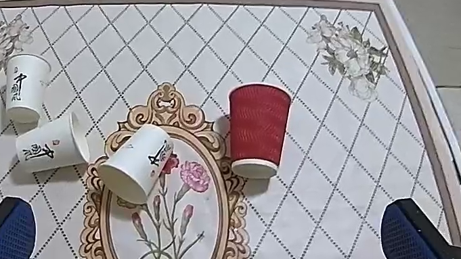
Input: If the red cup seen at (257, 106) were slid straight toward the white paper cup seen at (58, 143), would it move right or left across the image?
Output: left
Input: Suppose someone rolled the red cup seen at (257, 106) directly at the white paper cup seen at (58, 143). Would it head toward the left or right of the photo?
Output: left
